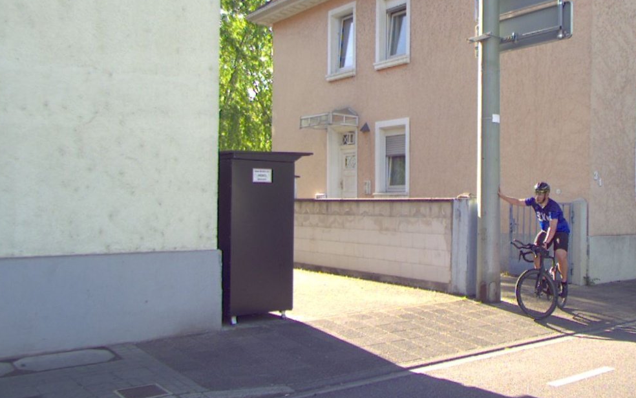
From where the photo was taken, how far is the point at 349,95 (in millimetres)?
17880

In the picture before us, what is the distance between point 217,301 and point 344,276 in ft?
15.5

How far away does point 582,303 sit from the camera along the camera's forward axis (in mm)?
9538

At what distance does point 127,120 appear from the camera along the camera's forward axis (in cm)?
682

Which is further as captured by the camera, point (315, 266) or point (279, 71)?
point (279, 71)

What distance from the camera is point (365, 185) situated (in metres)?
17.3

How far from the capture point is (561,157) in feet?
40.2

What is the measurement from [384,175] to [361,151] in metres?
1.06

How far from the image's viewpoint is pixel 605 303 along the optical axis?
31.7 ft

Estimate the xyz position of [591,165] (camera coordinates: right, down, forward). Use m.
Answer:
(5.19, -0.62, 11.76)

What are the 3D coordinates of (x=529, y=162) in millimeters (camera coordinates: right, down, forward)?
(4342, -731, 12878)

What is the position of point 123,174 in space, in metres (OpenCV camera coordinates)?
(-1.97, -0.24, 6.77)

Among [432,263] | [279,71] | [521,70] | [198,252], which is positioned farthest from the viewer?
[279,71]

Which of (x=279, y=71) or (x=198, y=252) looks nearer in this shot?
(x=198, y=252)

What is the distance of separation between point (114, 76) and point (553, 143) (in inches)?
346

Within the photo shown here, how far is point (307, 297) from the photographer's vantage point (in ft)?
31.2

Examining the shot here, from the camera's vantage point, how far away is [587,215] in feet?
38.1

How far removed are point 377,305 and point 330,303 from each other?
68cm

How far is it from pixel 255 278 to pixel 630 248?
848cm

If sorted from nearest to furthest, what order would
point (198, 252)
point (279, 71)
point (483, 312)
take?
point (198, 252)
point (483, 312)
point (279, 71)

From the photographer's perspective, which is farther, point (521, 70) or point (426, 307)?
point (521, 70)

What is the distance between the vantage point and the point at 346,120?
17.3 metres

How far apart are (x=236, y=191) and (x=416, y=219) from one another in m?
4.11
